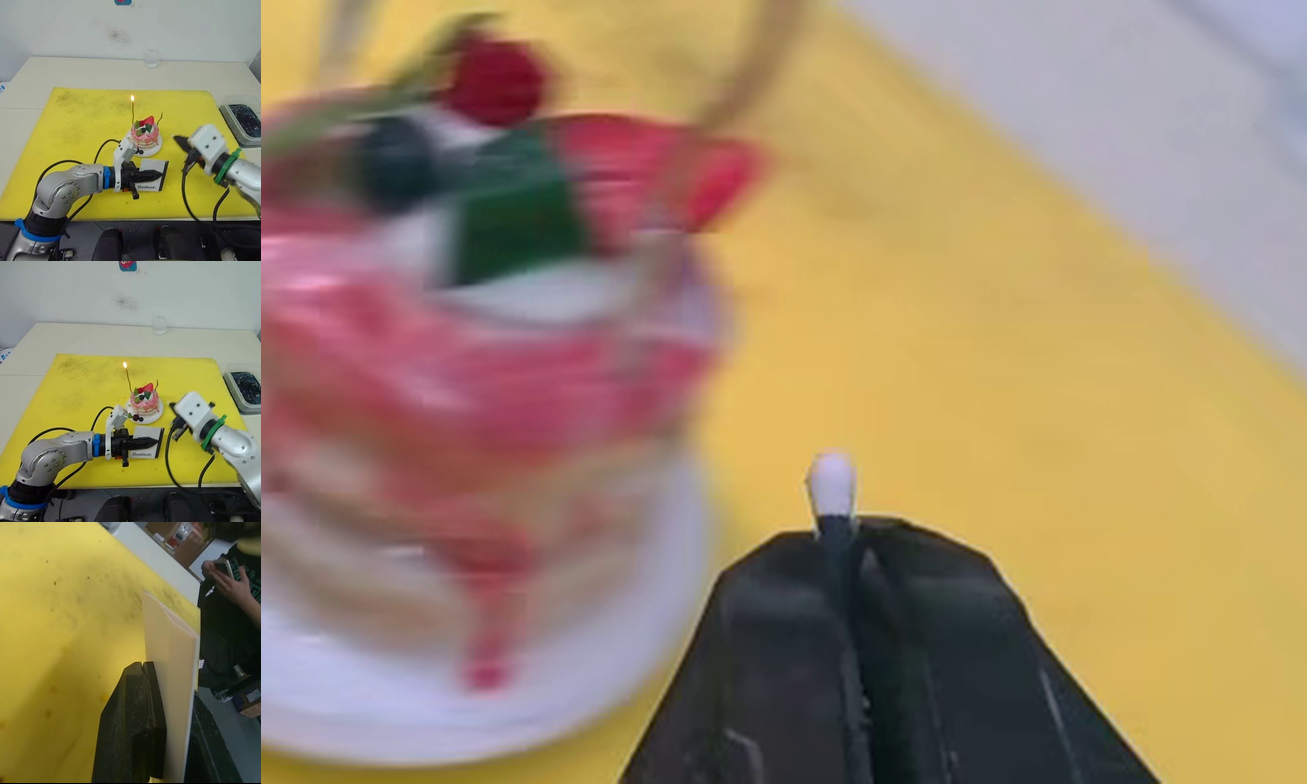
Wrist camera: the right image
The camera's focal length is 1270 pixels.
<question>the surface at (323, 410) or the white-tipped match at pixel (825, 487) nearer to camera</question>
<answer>the white-tipped match at pixel (825, 487)</answer>
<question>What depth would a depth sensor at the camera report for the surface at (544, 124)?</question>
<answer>about 18.2 centimeters</answer>
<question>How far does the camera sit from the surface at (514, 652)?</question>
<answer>about 20.4 centimeters</answer>
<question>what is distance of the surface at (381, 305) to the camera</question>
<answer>about 16.9 centimeters</answer>
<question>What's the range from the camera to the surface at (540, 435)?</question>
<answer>about 17.6 centimeters</answer>
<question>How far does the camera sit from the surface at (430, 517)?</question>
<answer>about 17.9 centimeters</answer>
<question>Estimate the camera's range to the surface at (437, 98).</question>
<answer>about 18.4 centimeters</answer>
